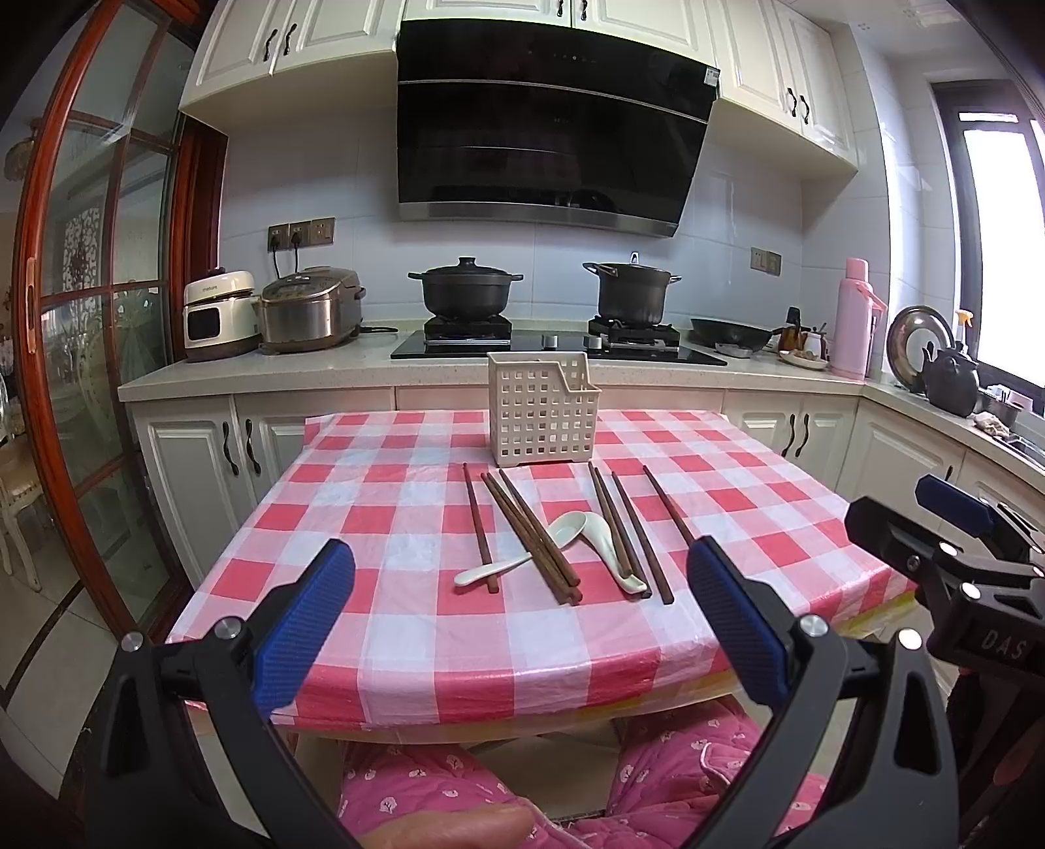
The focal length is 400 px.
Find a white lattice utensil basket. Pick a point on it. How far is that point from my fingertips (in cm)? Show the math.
Where the fingertips would meet: pixel (520, 534), depth ≈ 13.1 cm
White lattice utensil basket: pixel (542, 396), depth ≈ 53.6 cm
Forward = object depth - fingertip depth = 53.6 - 13.1 = 40.5 cm
Right of the fingertips ≈ 2.9 cm
Down from the fingertips ≈ -7.8 cm
Distance = √(forward² + right² + down²) = √(40.5² + 2.9² + (-7.8)²) = 41.3 cm
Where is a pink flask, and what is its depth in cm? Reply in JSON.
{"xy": [857, 346], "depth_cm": 92.0}
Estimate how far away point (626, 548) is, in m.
0.385
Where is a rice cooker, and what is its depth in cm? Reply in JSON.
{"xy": [219, 311], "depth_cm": 83.1}
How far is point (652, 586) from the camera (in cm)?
33.4
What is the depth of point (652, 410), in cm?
84.7
